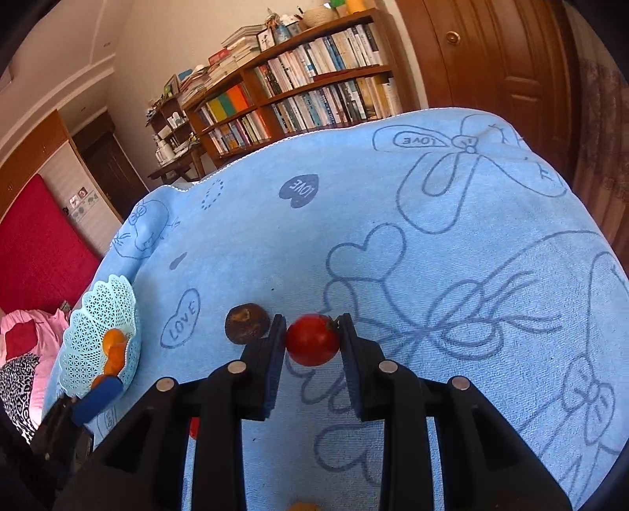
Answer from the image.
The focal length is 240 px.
depth from camera for point (321, 175) 33.9 centimeters
depth from camera for the brown fruit at (247, 323) 19.1 centimeters
depth from camera for point (221, 294) 25.2 centimeters
depth from camera for the blue towel at (433, 236) 19.7 centimeters
depth from camera for the red tomato at (313, 340) 11.1 centimeters
depth from camera for point (297, 79) 100.0 centimeters
I want to know how far point (412, 383) is from the camera. 6.8 centimeters
